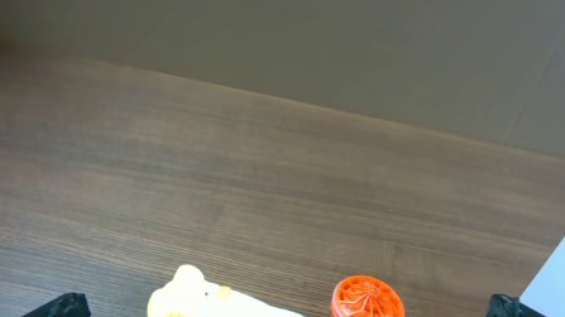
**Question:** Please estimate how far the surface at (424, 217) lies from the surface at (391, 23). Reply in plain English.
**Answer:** Straight line: 10.8 inches.

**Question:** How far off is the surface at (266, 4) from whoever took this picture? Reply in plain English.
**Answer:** Looks like 22.3 inches.

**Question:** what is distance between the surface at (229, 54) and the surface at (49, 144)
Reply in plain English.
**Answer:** roughly 11.0 inches

